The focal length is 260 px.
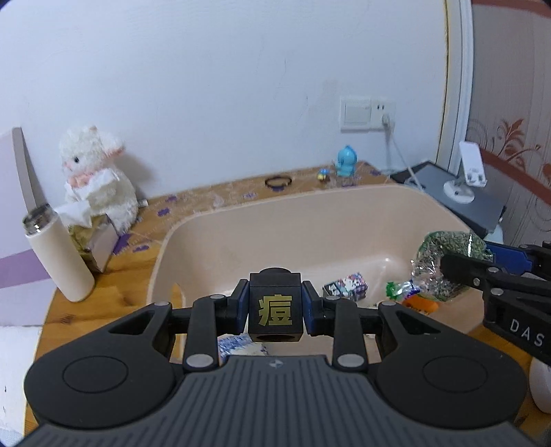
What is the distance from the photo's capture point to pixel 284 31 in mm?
433

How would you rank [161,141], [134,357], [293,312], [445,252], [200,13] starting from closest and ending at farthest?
[134,357] → [293,312] → [445,252] → [200,13] → [161,141]

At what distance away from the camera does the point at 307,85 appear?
519 millimetres

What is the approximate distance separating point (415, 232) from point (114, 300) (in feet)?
1.419

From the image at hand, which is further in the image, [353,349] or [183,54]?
[183,54]

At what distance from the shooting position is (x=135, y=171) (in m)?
0.517

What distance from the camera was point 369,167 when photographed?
0.629 m

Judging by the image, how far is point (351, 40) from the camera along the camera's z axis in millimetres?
471

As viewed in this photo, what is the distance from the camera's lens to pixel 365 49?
0.491m

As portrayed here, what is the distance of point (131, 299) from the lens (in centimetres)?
31.8

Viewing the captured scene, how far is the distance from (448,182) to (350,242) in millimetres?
507

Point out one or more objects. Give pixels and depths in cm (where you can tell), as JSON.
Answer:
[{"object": "hair tie", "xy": [278, 181]}, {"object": "beige plastic bin", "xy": [241, 237], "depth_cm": 29.1}, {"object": "black cube", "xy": [274, 306], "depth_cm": 12.6}, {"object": "white flask", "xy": [57, 254], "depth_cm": 26.1}, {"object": "plush sheep", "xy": [96, 182], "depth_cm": 38.1}, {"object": "small patterned packet", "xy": [346, 287], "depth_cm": 28.6}]

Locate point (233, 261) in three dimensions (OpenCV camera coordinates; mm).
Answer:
(-52, 46, 306)

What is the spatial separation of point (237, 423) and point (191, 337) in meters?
0.036

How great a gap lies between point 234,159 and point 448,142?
70.2cm

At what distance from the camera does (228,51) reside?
43.2 centimetres

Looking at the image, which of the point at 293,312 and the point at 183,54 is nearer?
the point at 293,312

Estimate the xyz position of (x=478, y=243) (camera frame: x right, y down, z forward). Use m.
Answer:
(0.149, 0.014, 0.146)
